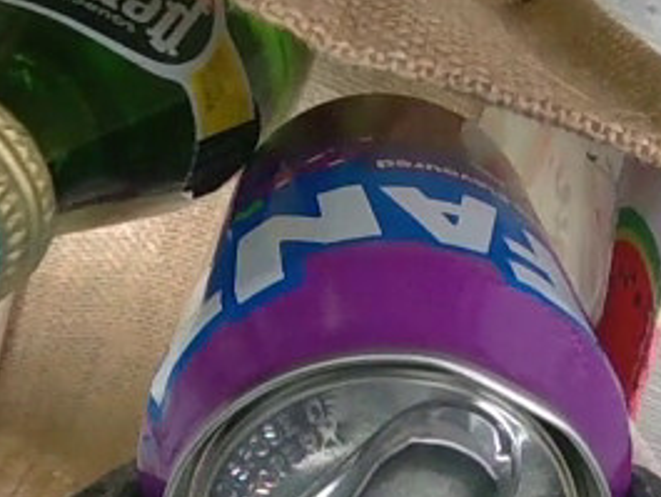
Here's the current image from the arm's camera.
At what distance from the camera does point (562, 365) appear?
0.116 meters.
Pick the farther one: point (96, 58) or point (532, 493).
Point (96, 58).
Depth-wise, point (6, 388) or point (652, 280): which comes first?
Point (652, 280).
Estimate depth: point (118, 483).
0.132 meters.
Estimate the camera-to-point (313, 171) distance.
0.151 meters.
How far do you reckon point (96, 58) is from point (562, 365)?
0.082 meters.
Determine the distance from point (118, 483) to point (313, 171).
0.054 meters.
